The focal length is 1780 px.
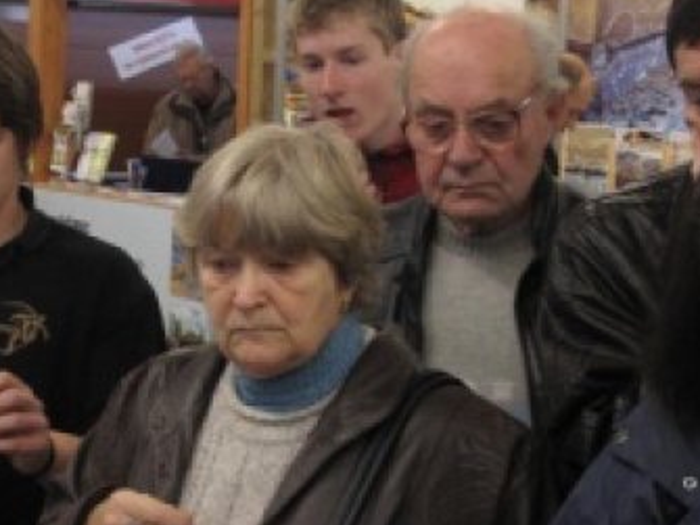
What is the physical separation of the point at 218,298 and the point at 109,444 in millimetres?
259

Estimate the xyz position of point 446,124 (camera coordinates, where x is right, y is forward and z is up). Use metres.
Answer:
(0.13, 2.39, 0.18)

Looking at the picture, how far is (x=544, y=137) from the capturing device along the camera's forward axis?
243 centimetres

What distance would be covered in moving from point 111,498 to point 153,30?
990cm

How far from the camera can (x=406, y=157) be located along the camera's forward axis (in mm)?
3280

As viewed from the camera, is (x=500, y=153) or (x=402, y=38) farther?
(x=402, y=38)

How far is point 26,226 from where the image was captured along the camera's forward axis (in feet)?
8.46

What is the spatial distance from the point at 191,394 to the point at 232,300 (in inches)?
6.0

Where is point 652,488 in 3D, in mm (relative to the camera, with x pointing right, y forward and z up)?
(265, 1569, -198)

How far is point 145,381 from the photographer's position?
6.88 ft

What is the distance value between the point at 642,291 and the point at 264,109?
4611 mm

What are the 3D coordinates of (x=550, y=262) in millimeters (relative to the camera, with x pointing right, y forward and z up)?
(237, 2117, 0)

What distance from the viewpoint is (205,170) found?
1.99 meters

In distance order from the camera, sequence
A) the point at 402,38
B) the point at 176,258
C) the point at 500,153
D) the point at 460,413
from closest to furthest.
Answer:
the point at 460,413, the point at 500,153, the point at 402,38, the point at 176,258

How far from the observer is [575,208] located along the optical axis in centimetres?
232

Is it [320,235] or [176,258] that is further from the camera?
[176,258]

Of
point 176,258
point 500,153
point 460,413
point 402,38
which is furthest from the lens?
point 176,258

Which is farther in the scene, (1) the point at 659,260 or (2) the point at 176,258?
(2) the point at 176,258

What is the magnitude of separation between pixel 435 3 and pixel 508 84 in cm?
483

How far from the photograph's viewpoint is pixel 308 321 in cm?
193

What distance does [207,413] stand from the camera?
2.01 meters

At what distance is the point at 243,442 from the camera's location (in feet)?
6.44

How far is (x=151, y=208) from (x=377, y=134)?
3216 millimetres
